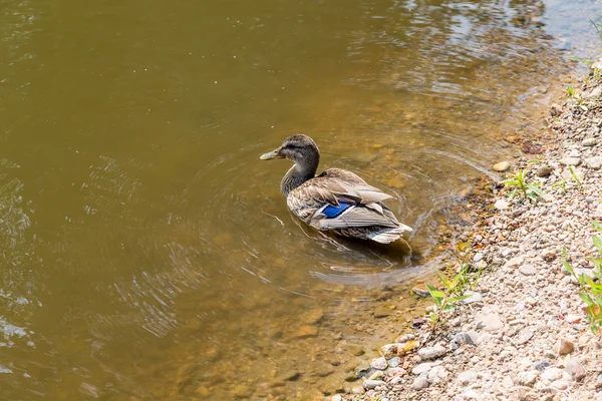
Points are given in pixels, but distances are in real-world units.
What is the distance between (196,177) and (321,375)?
3.18 meters

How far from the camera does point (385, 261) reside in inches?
233

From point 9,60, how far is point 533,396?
8.88 m

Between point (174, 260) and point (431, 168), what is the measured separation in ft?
10.4

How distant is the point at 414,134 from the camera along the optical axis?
7793 mm

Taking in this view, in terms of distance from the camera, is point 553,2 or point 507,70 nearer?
point 507,70

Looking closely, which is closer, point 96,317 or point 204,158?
point 96,317

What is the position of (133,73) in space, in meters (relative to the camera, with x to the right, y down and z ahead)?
(-2.50, -1.90, 9.14)

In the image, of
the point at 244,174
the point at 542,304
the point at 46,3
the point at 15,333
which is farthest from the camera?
the point at 46,3

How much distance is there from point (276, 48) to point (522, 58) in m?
3.92

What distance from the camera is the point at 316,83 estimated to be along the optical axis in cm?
903

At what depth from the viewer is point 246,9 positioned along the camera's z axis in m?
11.3

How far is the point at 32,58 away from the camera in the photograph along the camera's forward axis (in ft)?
31.0

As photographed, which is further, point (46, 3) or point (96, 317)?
point (46, 3)

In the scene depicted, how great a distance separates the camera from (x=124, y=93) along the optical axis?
28.5ft

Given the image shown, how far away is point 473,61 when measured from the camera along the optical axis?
9609mm

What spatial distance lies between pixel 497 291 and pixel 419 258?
3.81ft

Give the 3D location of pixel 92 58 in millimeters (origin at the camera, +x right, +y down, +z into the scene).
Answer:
(-3249, -2216, 9523)

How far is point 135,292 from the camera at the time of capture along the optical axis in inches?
217

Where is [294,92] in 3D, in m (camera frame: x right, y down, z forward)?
(-0.09, -1.56, 8.80)

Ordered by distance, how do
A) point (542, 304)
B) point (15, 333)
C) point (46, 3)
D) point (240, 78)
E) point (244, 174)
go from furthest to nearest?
point (46, 3) > point (240, 78) > point (244, 174) > point (15, 333) > point (542, 304)

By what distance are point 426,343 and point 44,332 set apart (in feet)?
10.4

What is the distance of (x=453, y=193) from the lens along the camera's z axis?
668 cm
